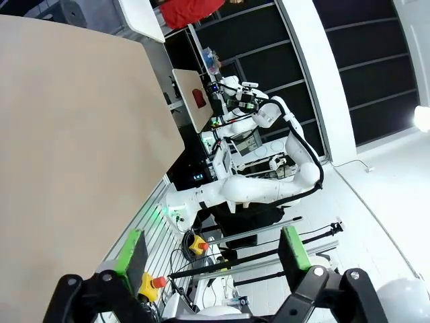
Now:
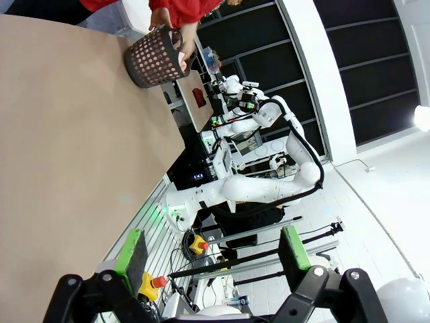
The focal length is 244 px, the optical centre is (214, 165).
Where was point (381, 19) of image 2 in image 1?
[381, 19]
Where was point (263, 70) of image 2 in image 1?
[263, 71]
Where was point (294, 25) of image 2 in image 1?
[294, 25]
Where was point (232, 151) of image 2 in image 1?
[231, 152]
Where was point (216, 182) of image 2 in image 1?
[216, 183]
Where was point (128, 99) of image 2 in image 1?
[128, 99]
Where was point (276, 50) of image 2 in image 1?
[276, 50]
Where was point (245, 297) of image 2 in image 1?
[245, 298]
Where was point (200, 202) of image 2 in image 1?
[200, 203]
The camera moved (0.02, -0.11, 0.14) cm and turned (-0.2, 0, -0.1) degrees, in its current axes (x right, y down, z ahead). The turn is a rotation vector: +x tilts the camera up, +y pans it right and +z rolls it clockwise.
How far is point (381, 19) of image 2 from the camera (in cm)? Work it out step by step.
Same point in image 1: (381, 19)
Lens distortion: too large to triangulate
Depth ≈ 353.8 cm
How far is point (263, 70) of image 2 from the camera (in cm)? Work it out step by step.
Same point in image 1: (263, 71)
Lens distortion: too large to triangulate
Depth ≈ 461.6 cm
